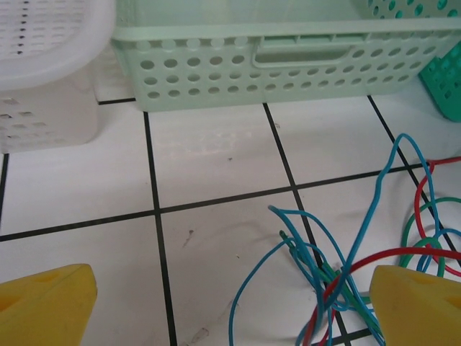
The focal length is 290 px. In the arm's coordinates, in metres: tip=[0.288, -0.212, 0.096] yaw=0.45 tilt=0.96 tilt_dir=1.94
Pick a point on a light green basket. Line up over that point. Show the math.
Light green basket: pixel (189, 53)
Where the gripper would land: (214, 299)
Gap right in the image ≈ -0.023 m
Gap up in the image ≈ 0.133 m
Image right, in the arm's axes = (cos(yaw), sin(yaw)) = (cos(0.45), sin(0.45)) = (0.900, 0.435)
Image up, in the arm's axes = (-sin(yaw), cos(yaw)) = (-0.435, 0.900)
Move = gap right · image right + gap up · image up = -0.023 · (0.900, 0.435) + 0.133 · (-0.435, 0.900) = (-0.079, 0.110) m
Goal = tip + move = (0.288, -0.212) + (-0.079, 0.110) = (0.209, -0.102) m
Distance to move = √((-0.079)² + 0.110²) = 0.135 m
Already lined up (within 0.02 m)? 0.135 ≥ 0.02, so no
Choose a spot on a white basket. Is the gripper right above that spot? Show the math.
White basket: pixel (50, 37)
Where the gripper would land: (214, 299)
Gap right in the image ≈ -0.153 m
Gap up in the image ≈ 0.210 m
Image right, in the arm's axes = (cos(yaw), sin(yaw)) = (cos(0.45), sin(0.45)) = (0.900, 0.435)
Image up, in the arm's axes = (-sin(yaw), cos(yaw)) = (-0.435, 0.900)
Move = gap right · image right + gap up · image up = -0.153 · (0.900, 0.435) + 0.210 · (-0.435, 0.900) = (-0.229, 0.122) m
Goal = tip + move = (0.288, -0.212) + (-0.229, 0.122) = (0.059, -0.090) m
Distance to move = √((-0.229)² + 0.122²) = 0.259 m
Lined up (within 0.02 m)? 0.259 ≥ 0.02, so no
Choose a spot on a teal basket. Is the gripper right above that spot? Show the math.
Teal basket: pixel (441, 77)
Where the gripper would land: (214, 299)
Gap right in the image ≈ 0.190 m
Gap up in the image ≈ 0.177 m
Image right, in the arm's axes = (cos(yaw), sin(yaw)) = (cos(0.45), sin(0.45)) = (0.900, 0.435)
Image up, in the arm's axes = (-sin(yaw), cos(yaw)) = (-0.435, 0.900)
Move = gap right · image right + gap up · image up = 0.190 · (0.900, 0.435) + 0.177 · (-0.435, 0.900) = (0.094, 0.242) m
Goal = tip + move = (0.288, -0.212) + (0.094, 0.242) = (0.382, 0.030) m
Distance to move = √(0.094² + 0.242²) = 0.260 m
Lined up (within 0.02 m)? 0.260 ≥ 0.02, so no
